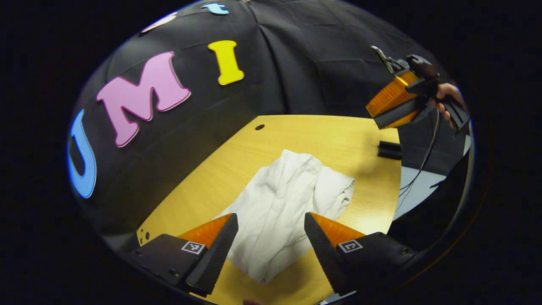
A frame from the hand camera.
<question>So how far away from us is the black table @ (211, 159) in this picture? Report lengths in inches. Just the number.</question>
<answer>not in view</answer>
<question>Where in the image do you see a wooden table, and how far from the camera (in inches)?</question>
<answer>(347, 131), 18.0 inches</answer>
<question>How much distance separates the camera from point (283, 191)? Report lengths in inches. Just the number.</question>
<answer>8.9</answer>
